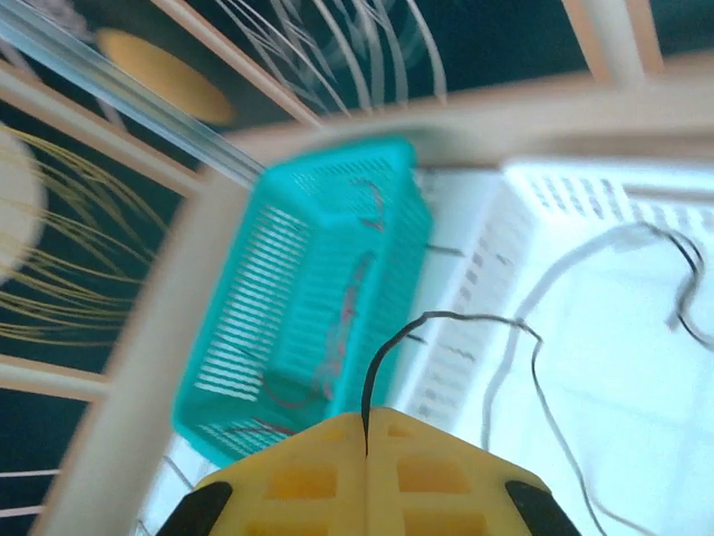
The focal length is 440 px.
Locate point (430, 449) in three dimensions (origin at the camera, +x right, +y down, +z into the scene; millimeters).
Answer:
(12, 29, 72)

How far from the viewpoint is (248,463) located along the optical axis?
6.8cm

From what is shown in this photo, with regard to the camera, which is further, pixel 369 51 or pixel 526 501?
pixel 369 51

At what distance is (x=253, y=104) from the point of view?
55.8cm

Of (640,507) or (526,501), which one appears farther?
(640,507)

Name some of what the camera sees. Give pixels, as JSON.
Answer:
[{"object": "thin black cable", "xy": [443, 315]}]

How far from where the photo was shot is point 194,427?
0.491 metres

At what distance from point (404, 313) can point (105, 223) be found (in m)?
0.479

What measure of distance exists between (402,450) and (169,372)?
0.757 metres

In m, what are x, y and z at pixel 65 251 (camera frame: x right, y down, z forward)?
(-0.415, -0.030, 0.621)

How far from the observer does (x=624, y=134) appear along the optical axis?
0.355 m

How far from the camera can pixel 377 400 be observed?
438 millimetres

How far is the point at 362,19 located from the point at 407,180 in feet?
0.460

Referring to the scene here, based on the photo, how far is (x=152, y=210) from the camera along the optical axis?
0.693 metres

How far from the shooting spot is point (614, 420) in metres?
0.320

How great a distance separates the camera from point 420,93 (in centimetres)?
40.8

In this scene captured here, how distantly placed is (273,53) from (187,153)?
0.346 meters

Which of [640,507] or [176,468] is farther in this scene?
[176,468]
